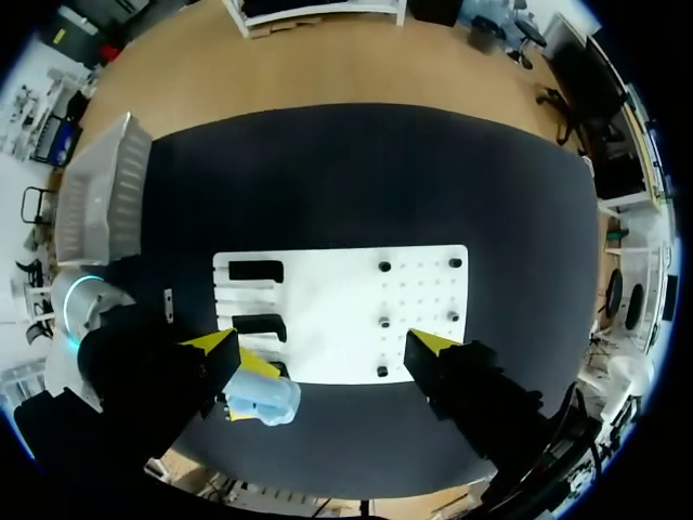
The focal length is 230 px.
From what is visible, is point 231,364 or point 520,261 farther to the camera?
point 520,261

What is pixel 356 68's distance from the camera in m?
0.997

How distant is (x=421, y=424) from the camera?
9.29 inches

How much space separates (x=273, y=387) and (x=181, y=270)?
23.5cm

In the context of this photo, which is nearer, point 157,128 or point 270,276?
point 270,276

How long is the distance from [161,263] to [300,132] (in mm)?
266

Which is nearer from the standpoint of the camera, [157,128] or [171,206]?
[171,206]

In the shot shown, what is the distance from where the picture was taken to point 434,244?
237 mm

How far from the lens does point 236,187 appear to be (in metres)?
0.258

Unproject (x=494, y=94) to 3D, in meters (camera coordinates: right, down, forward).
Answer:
(1.027, -1.002, 0.906)

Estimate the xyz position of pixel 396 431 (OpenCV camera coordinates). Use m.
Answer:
(0.091, 0.250, 0.239)

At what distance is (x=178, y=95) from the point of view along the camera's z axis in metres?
1.100

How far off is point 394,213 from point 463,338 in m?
0.173

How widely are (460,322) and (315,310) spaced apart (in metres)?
0.168

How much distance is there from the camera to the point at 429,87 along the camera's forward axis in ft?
3.142

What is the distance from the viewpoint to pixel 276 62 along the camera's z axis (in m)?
1.041

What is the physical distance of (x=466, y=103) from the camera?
93.5 centimetres

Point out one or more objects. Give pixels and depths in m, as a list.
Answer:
- case (265, 400): 0.109 m
